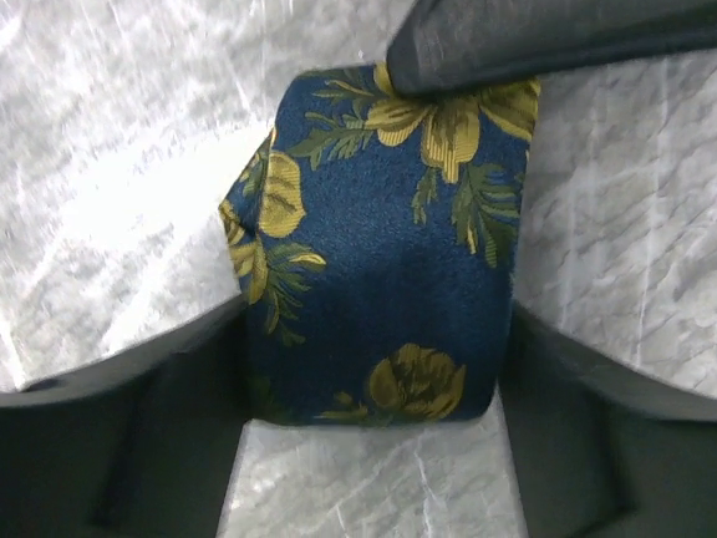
- the fabric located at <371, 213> from gripper fingertips: 1.8 in
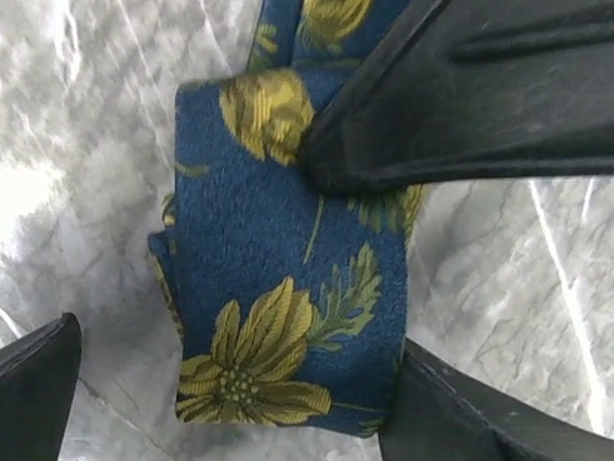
- the fabric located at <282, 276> from gripper fingertips: 1.5 in
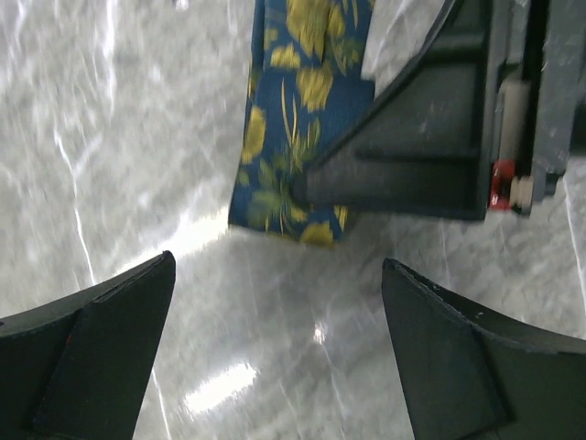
- the fabric located at <308, 93> from gripper fingertips: 3.0 in
